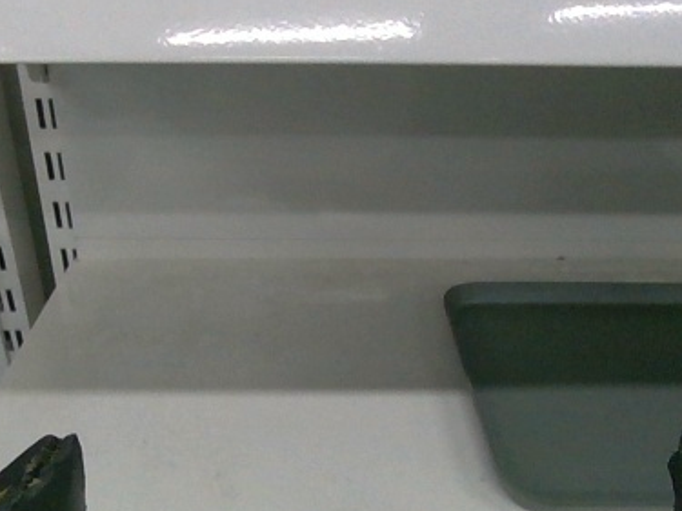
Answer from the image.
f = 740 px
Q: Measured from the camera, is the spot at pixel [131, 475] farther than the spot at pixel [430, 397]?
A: no
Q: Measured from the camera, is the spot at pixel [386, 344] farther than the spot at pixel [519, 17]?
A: yes
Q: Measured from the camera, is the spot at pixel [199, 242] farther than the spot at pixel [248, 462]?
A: yes
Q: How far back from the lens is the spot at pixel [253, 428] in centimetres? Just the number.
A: 48.1
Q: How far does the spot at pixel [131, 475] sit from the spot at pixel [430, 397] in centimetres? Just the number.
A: 20.7
